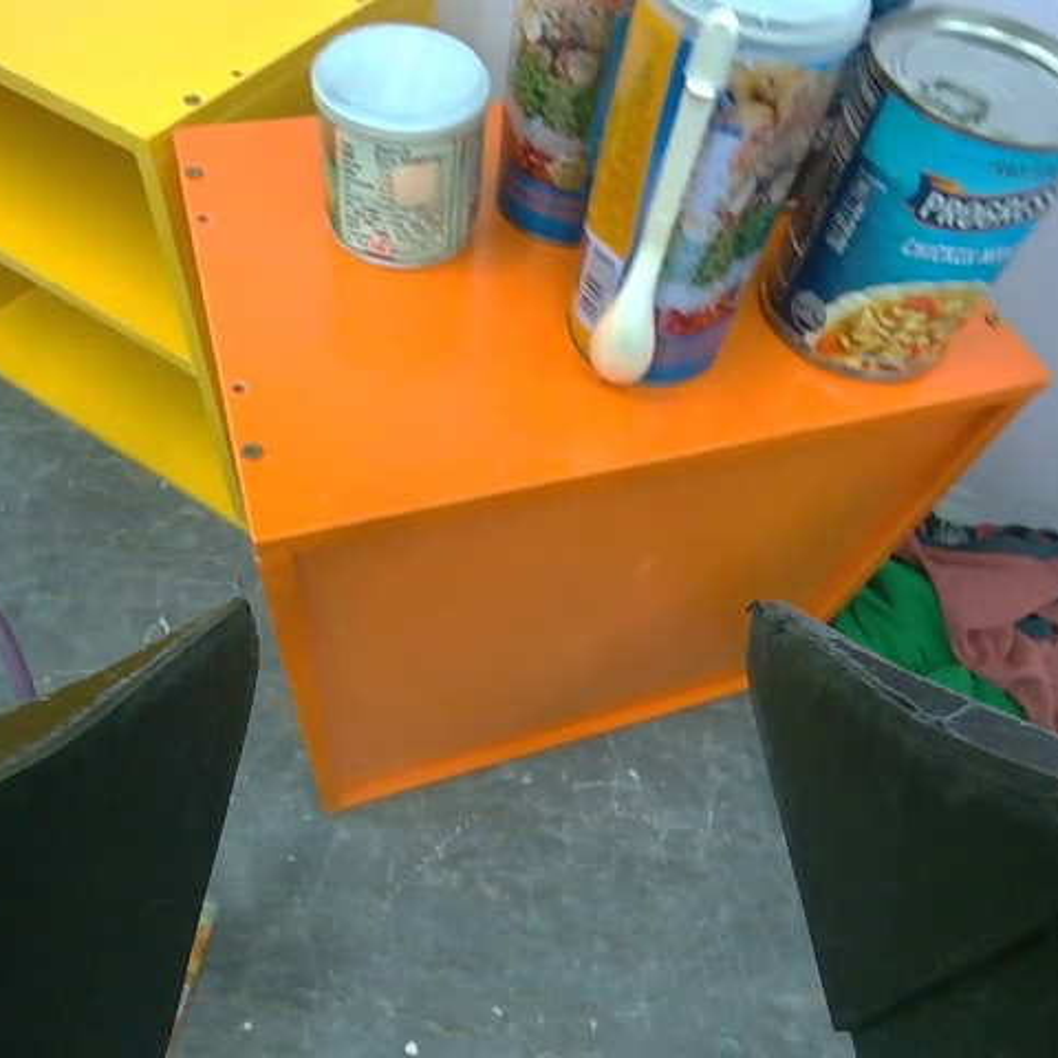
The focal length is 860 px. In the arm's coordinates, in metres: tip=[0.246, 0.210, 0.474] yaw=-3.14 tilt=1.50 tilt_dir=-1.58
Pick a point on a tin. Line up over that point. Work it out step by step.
Tin: pixel (565, 49)
Going straight down, the gripper lands at: (437, 989)
Error right in the picture ≈ 0.026 m
Error up in the picture ≈ 0.254 m
Picture right, in the arm's axes = (cos(yaw), sin(yaw)) = (cos(-3.14), sin(-3.14)) = (-1.000, -0.002)
Picture up, in the arm's axes = (-sin(yaw), cos(yaw)) = (0.002, -1.000)
Move = error right × picture right + error up × picture up = 0.026 × (-1.000, -0.002) + 0.254 × (0.002, -1.000) = (-0.025, -0.254) m
Goal = tip + move = (0.246, 0.210) + (-0.025, -0.254) = (0.221, -0.044) m
Length of the move = √((-0.025)² + (-0.254)²) = 0.255 m
Lined up already (within 0.02 m)? 0.255 ≥ 0.02, so no
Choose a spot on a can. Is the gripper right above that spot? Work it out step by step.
Can: pixel (973, 111)
Going straight down, the gripper lands at: (437, 989)
Error right in the picture ≈ 0.159 m
Error up in the picture ≈ 0.204 m
Picture right, in the arm's axes = (cos(yaw), sin(yaw)) = (cos(-3.14), sin(-3.14)) = (-1.000, -0.002)
Picture up, in the arm's axes = (-sin(yaw), cos(yaw)) = (0.002, -1.000)
Move = error right × picture right + error up × picture up = 0.159 × (-1.000, -0.002) + 0.204 × (0.002, -1.000) = (-0.159, -0.204) m
Goal = tip + move = (0.246, 0.210) + (-0.159, -0.204) = (0.087, 0.006) m
Length of the move = √((-0.159)² + (-0.204)²) = 0.259 m
Lined up (within 0.02 m)? 0.259 ≥ 0.02, so no
